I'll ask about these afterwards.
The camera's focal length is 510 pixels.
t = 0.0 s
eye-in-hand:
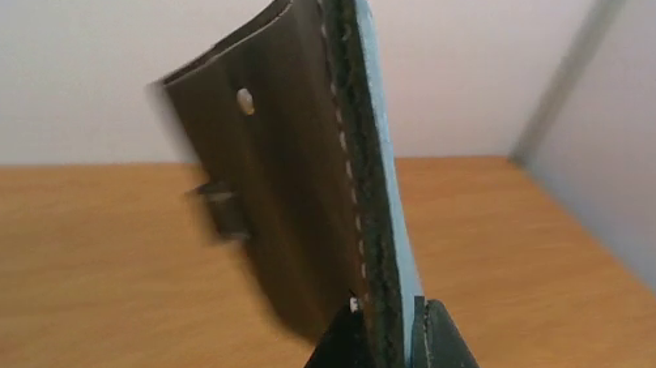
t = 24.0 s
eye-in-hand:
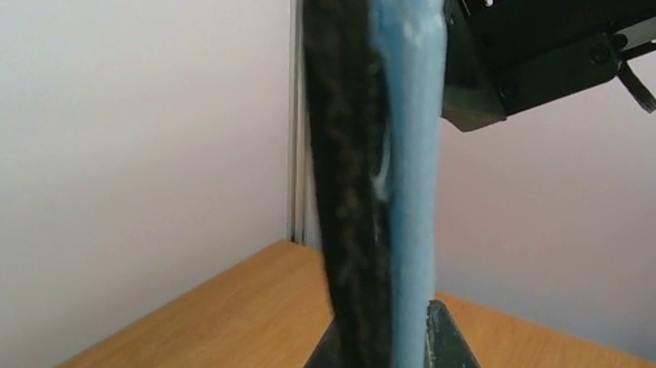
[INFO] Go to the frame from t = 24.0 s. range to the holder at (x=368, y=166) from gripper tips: 5 cm.
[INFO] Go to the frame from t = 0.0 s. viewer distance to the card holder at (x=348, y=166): 7 cm.
